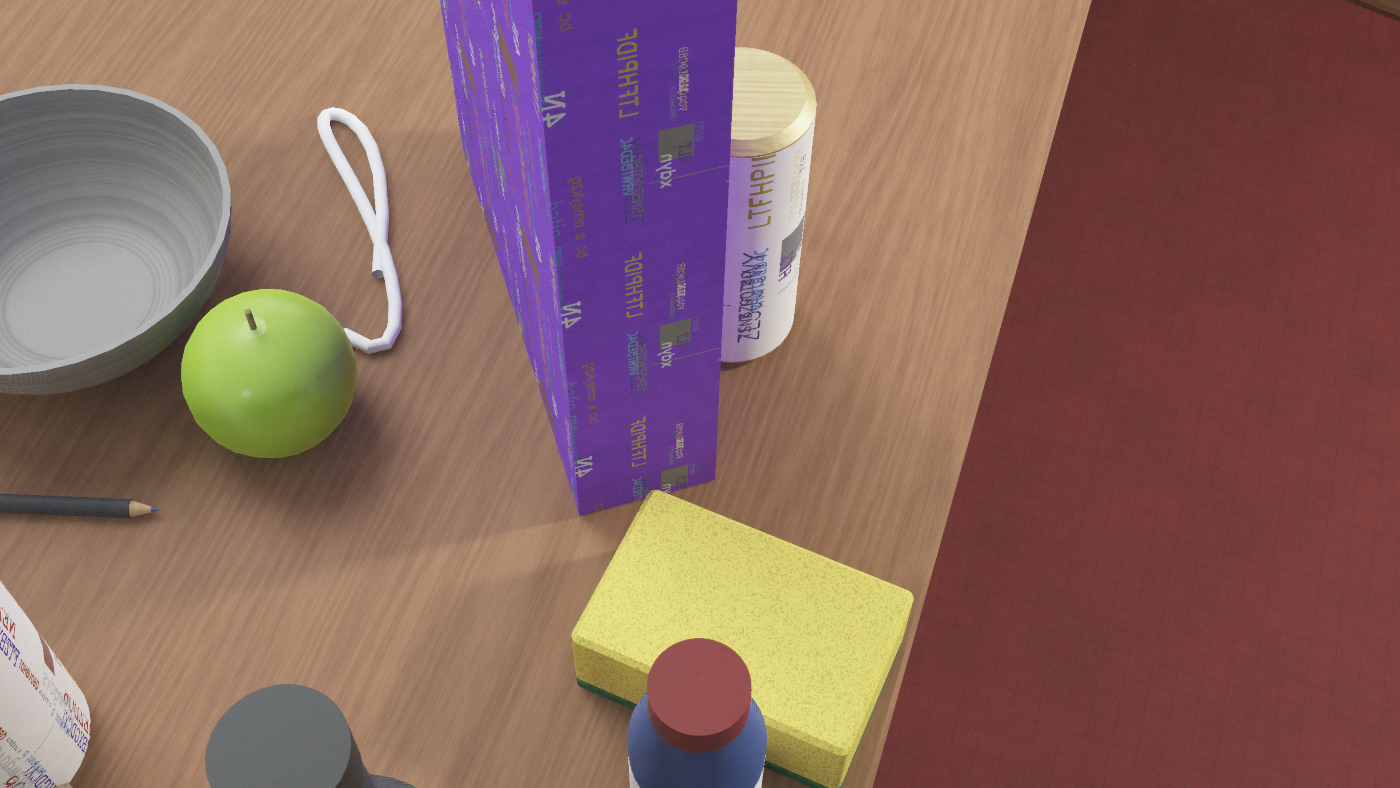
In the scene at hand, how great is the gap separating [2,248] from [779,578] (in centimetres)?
36.8

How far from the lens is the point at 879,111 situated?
2.488 ft

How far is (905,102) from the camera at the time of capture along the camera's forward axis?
76.2cm

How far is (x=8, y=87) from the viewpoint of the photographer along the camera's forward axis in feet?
2.487

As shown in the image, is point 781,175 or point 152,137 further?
point 152,137

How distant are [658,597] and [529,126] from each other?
0.178 m

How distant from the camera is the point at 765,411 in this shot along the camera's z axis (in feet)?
2.182

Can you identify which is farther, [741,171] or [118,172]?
[118,172]

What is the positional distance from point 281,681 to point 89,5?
1.238 ft

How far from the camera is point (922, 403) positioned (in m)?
0.668

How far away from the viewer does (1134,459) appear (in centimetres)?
147.0

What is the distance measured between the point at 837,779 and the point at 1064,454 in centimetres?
95.6

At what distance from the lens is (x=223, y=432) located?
614 mm

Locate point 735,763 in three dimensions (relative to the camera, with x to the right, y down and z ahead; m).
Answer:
(0.010, 0.109, 0.481)

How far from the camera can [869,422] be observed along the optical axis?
0.663 metres

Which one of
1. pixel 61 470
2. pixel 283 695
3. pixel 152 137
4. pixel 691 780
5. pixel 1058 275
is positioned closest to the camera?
pixel 283 695

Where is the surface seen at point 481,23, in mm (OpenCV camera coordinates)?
(-72, -122, 539)
